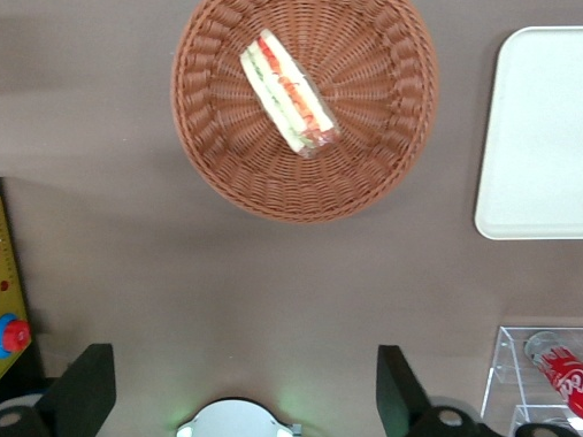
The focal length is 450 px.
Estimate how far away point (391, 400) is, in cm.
12.5
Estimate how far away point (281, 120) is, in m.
0.45
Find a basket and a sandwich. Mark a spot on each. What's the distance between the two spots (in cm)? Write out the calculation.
Basket: pixel (371, 156), depth ≈ 55.0 cm
Sandwich: pixel (289, 93), depth ≈ 45.0 cm
Offset across the image ≈ 11.6 cm
Depth offset = 55.0 − 45.0 = 10.0 cm
Total distance = √(offset across the image² + depth offset²) = √(11.6² + 10.0²) = 15.3 cm
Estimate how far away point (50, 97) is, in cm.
55.0
